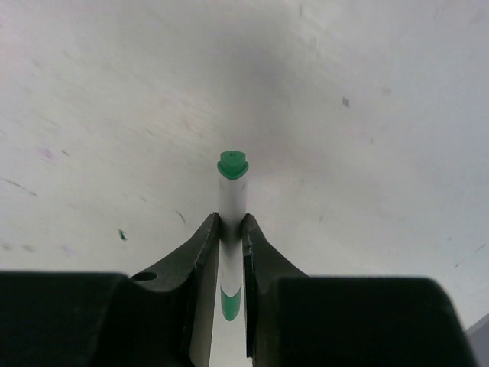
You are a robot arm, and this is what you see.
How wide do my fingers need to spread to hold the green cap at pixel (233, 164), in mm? Close to 13 mm.
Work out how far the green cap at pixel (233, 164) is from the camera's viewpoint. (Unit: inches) Maybe 4.8 in.
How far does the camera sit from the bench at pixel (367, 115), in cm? I'd estimate 16.3 cm.
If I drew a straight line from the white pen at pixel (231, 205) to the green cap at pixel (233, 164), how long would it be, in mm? About 21 mm.
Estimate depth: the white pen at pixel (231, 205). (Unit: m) About 0.134 m.
